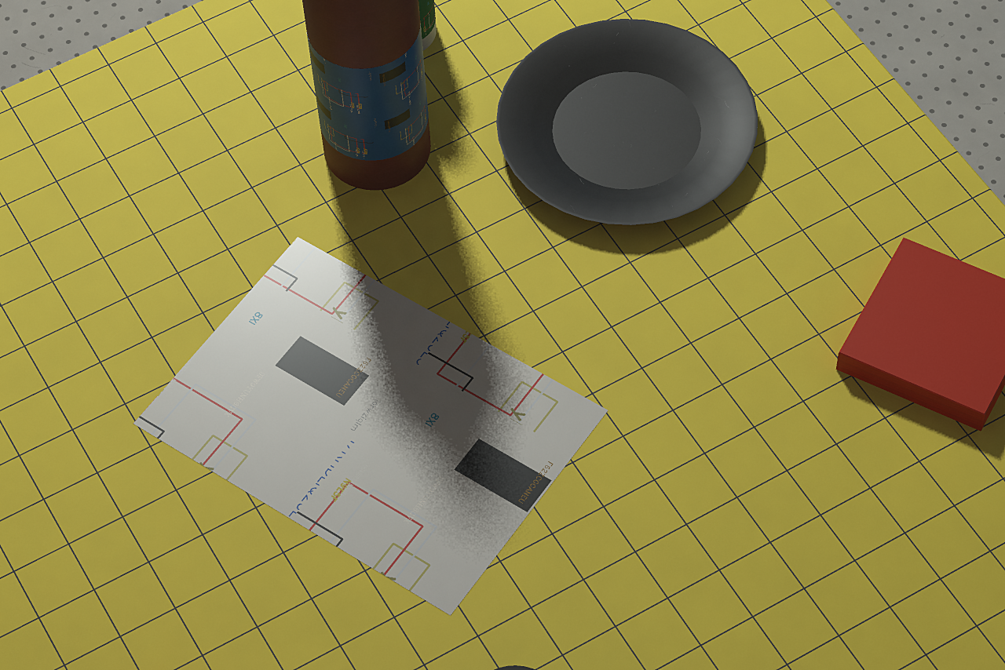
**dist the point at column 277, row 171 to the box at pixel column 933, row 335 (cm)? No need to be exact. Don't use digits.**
Fifty-five centimetres.

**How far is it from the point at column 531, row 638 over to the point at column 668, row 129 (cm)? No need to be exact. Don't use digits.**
Forty-seven centimetres.

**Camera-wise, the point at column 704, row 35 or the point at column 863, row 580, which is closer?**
The point at column 863, row 580.

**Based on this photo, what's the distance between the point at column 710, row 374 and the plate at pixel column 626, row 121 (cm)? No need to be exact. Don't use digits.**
Twenty-five centimetres.

